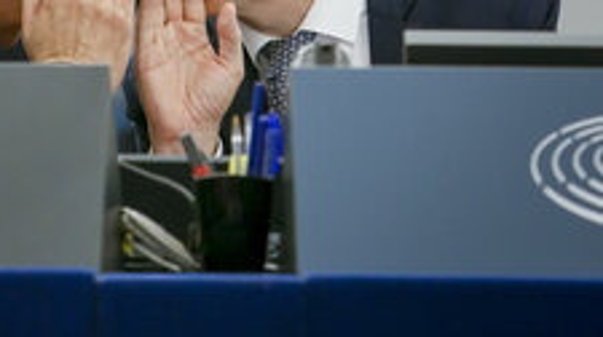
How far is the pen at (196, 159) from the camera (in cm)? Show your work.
Edge pixels: (187, 133), (204, 178)
True size across the view: about 3.6 cm
Size in the image = sqrt((204 - 187)^2 + (178 - 133)^2) = 48 px
Focal length: about 6450 px
Depth = focal length * true size / size in the image = 6450 * 3.6 / 48 = 483.8 cm
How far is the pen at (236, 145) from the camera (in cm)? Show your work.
Edge pixels: (237, 115), (237, 175)
True size across the view: about 4.6 cm
Size in the image = 175 - 115 = 60 px
Depth = focal length * true size / size in the image = 6450 * 4.6 / 60 = 494.5 cm
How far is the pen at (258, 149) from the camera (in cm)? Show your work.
Edge pixels: (260, 116), (255, 177)
True size across the view: about 4.5 cm
Size in the image = sqrt((260 - 255)^2 + (177 - 116)^2) = 61 px
Depth = focal length * true size / size in the image = 6450 * 4.5 / 61 = 475.8 cm
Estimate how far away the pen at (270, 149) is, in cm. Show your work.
Edge pixels: (275, 113), (270, 179)
True size across the view: about 5.0 cm
Size in the image = sqrt((275 - 270)^2 + (179 - 113)^2) = 66 px
Depth = focal length * true size / size in the image = 6450 * 5.0 / 66 = 488.6 cm
